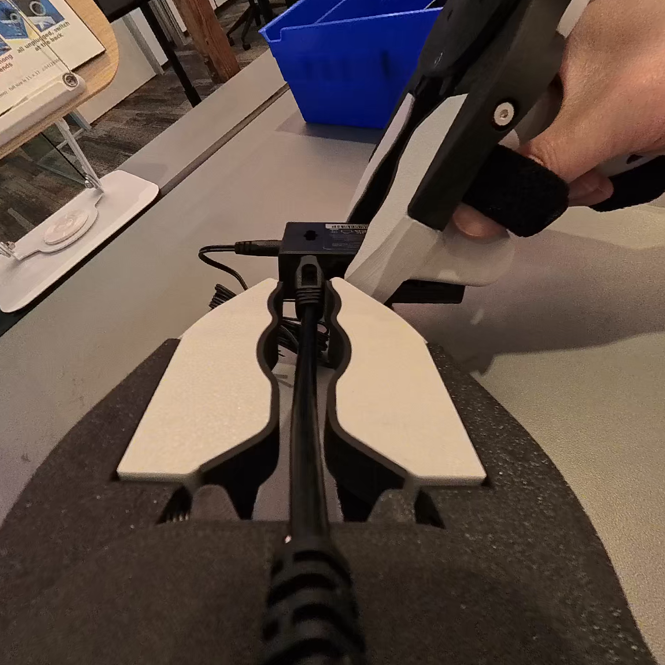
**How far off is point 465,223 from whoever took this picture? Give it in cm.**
Approximately 12.9 centimeters.

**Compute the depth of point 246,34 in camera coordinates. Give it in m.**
Looks like 2.943 meters.

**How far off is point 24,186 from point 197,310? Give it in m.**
Around 3.713 meters.

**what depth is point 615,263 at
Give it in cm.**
Its depth is about 21.7 centimeters.

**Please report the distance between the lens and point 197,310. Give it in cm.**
29.0 centimeters or so.

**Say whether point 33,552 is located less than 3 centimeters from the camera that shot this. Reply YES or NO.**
NO

